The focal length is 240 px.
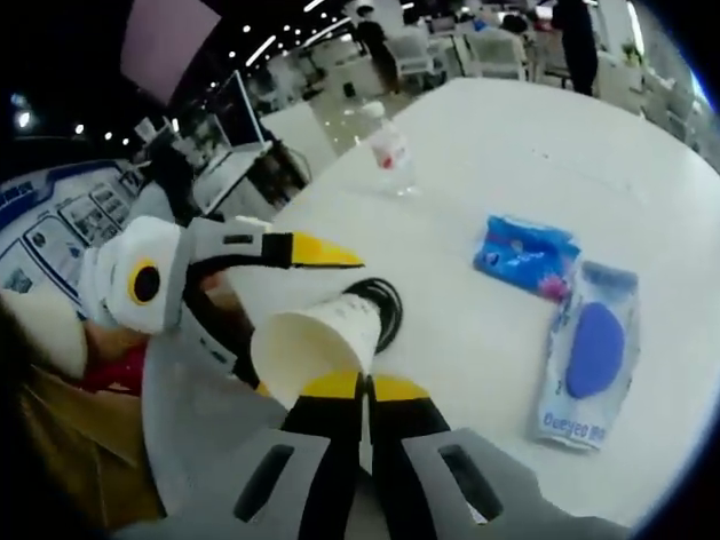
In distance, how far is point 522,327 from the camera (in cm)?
22.3

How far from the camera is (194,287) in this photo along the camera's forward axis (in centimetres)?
15.4

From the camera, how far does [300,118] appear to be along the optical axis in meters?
1.72

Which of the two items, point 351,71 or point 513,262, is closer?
point 513,262

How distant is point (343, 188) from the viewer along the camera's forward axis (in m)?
0.53

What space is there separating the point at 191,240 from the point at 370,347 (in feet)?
0.47

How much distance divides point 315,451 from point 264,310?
0.39 meters

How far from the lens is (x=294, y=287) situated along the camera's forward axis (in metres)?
0.41

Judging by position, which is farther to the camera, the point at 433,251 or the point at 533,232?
the point at 433,251

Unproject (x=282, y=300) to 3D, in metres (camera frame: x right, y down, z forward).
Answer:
(-0.134, 0.053, 0.403)

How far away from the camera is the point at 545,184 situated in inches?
12.05

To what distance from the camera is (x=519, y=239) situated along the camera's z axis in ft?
0.84

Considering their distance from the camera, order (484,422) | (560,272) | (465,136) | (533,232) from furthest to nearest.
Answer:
(465,136) → (533,232) → (560,272) → (484,422)

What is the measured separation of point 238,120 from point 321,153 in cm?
156.4

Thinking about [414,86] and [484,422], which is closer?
[484,422]

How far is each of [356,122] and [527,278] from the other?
3418mm

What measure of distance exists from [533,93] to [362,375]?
96.0 cm

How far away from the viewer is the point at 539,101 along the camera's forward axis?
456 mm

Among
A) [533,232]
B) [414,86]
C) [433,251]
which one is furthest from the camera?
[414,86]

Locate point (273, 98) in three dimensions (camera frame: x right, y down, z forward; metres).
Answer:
(-1.675, -3.255, 3.575)

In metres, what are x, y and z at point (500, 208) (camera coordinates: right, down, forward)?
(0.217, -0.094, 0.322)

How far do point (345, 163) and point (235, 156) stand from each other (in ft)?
1.32

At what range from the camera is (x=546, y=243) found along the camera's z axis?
23.0 cm
